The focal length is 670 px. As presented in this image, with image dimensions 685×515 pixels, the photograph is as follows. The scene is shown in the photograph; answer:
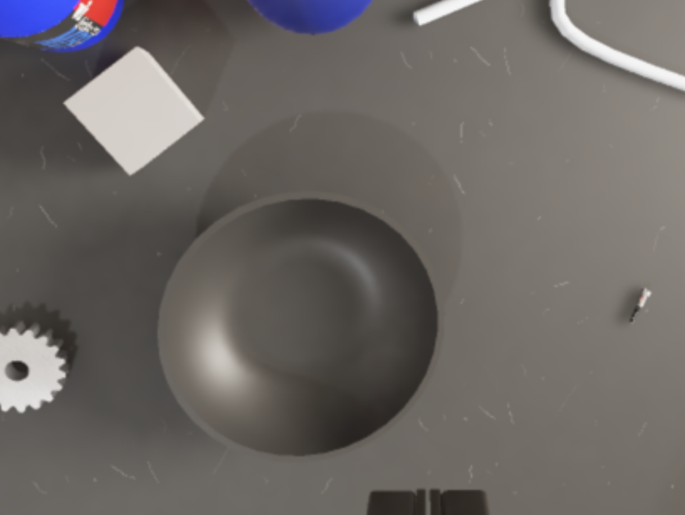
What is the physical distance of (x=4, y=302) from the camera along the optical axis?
29.4cm

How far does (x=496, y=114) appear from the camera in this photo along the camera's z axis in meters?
0.306

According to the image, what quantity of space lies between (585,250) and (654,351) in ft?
0.240

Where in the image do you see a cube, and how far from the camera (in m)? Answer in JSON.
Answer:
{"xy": [134, 109], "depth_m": 0.253}

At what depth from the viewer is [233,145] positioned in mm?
292

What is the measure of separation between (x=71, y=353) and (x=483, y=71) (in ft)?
0.716

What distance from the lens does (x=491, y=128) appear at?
30.7 centimetres

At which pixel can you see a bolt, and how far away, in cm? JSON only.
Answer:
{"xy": [638, 304], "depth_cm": 33.5}

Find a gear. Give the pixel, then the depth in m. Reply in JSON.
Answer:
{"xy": [7, 378], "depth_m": 0.291}

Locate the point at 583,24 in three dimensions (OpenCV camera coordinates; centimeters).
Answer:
(11.2, -10.8, 30.2)

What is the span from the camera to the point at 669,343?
346mm

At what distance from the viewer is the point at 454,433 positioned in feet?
1.111

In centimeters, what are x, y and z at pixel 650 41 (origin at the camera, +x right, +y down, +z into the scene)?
(14.7, -10.4, 30.8)

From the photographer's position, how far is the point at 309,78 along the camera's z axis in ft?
0.953

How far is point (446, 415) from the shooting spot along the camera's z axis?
0.336 m
